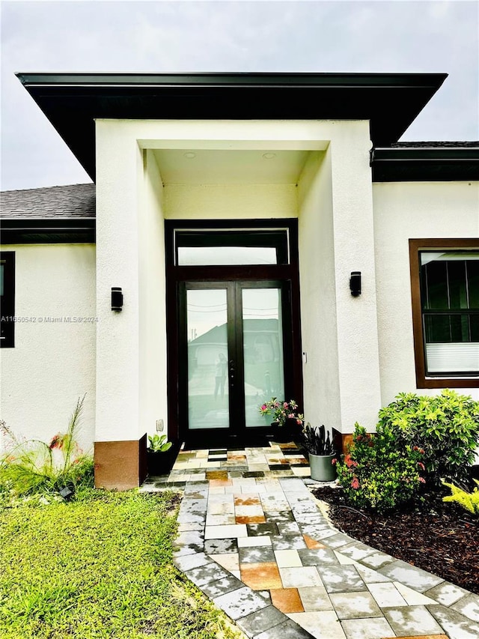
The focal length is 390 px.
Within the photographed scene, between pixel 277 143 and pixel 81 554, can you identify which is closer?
pixel 81 554

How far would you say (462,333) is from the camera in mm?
4758

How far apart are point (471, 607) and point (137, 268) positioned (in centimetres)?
371

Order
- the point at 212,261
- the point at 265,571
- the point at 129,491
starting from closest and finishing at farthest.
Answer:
1. the point at 265,571
2. the point at 129,491
3. the point at 212,261

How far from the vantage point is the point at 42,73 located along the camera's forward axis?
3.79 m

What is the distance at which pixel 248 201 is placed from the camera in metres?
6.00

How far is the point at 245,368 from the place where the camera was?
6094mm

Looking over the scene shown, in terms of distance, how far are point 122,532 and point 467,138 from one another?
117 feet

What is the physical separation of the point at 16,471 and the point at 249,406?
10.4 feet

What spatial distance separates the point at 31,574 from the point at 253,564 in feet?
4.65

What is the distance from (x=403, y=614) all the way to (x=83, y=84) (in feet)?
16.0

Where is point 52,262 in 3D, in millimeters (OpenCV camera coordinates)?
(-2316, -705, 4867)

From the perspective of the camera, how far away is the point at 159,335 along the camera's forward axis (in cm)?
542

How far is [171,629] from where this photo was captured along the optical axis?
196 cm

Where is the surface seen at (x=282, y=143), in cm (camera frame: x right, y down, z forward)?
(48, -195, 436)

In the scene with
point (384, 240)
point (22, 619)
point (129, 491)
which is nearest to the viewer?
point (22, 619)

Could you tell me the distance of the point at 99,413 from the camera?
3990 mm

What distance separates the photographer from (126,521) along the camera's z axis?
3195 mm

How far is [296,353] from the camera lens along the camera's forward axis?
6.04 meters

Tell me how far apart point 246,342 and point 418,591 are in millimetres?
4178

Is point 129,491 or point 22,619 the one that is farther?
point 129,491

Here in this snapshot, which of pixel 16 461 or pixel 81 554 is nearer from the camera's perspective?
pixel 81 554

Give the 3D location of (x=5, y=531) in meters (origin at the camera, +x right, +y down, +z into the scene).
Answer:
(-1.89, 1.71, 3.17)
